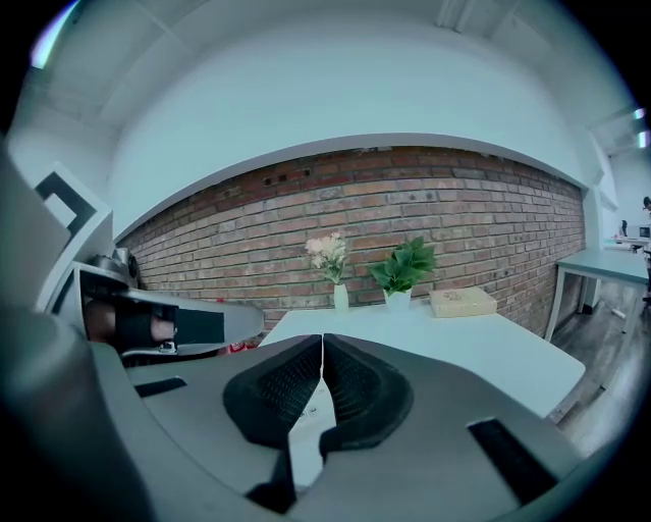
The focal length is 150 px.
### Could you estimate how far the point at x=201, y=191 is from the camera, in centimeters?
71.6 centimeters

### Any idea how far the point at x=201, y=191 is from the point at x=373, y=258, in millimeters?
1026 millimeters

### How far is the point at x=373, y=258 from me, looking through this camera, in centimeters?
65.7 centimeters

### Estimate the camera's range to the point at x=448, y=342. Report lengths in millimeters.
319 millimeters

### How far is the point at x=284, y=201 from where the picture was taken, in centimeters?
67.1 centimeters

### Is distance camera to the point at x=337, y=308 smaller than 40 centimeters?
No

